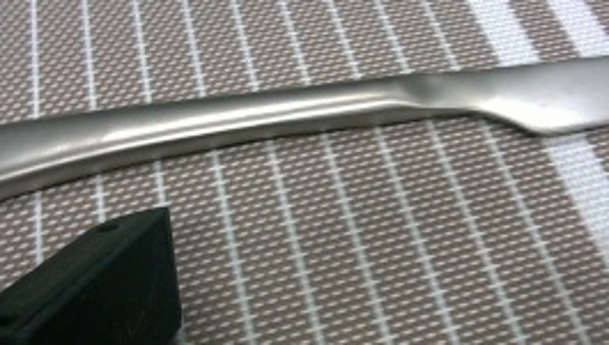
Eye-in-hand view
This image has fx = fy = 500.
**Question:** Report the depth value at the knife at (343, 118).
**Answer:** 11.8 cm

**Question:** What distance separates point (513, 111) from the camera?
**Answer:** 11.6 cm

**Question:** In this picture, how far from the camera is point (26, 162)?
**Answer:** 11.4 cm

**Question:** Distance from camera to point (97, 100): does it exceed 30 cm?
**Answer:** no

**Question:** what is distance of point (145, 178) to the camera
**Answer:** 11.7 cm

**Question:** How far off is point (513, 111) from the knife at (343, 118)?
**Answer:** 4.1 cm

